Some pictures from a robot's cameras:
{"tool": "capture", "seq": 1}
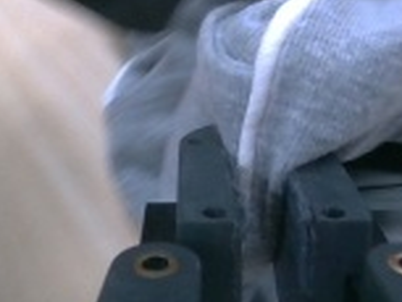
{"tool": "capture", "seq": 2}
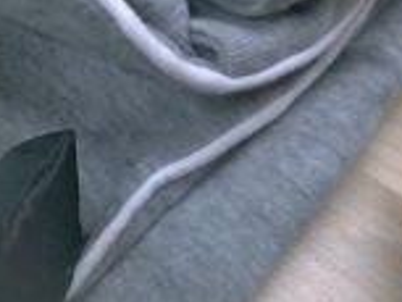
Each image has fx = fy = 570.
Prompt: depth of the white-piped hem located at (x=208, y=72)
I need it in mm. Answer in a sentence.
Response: It's 89 millimeters away.

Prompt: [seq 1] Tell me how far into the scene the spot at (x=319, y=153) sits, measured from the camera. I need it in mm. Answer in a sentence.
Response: It's 94 millimeters away.

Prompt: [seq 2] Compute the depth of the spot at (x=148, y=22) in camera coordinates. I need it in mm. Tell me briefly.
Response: Maybe 87 millimeters.

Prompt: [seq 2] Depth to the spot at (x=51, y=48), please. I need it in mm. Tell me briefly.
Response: Around 103 millimeters.

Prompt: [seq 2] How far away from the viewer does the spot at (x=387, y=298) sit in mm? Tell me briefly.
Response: Looks like 103 millimeters.

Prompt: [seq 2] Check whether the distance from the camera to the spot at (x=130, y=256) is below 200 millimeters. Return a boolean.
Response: true

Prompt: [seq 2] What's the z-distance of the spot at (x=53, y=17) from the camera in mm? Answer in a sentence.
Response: I'd estimate 85 millimeters.

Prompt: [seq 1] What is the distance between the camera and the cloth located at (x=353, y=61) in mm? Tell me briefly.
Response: Approximately 93 millimeters.

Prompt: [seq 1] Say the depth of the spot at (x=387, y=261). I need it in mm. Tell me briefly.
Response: About 71 millimeters from the camera.

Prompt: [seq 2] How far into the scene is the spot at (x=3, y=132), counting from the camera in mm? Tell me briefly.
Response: Looks like 99 millimeters.

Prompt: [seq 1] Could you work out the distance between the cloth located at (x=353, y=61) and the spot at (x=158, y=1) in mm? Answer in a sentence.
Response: It comes to 33 millimeters.

